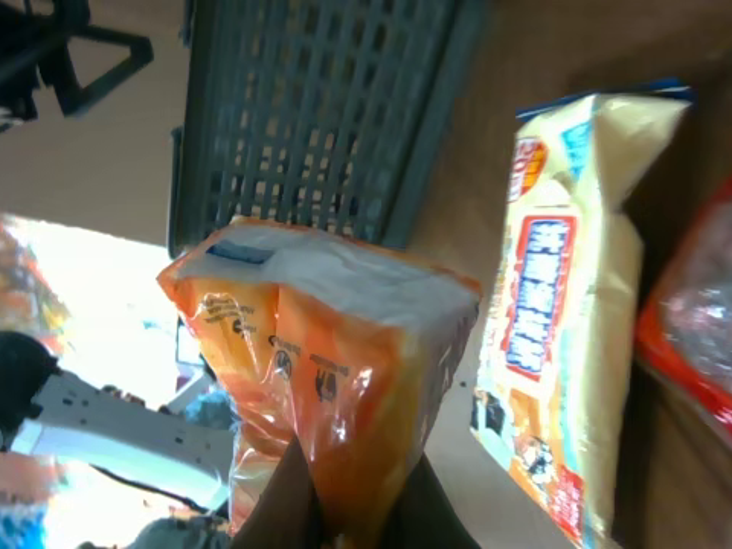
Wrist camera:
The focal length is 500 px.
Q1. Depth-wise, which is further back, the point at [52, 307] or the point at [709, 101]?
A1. Probably the point at [52, 307].

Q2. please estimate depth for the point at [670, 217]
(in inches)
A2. Roughly 9.1 in.

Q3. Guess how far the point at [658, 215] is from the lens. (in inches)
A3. The camera is 9.4 in from the point at [658, 215].

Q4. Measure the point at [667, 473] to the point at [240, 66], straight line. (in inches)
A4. approx 18.2 in

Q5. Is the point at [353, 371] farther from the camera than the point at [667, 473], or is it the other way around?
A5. The point at [667, 473] sits farther back.

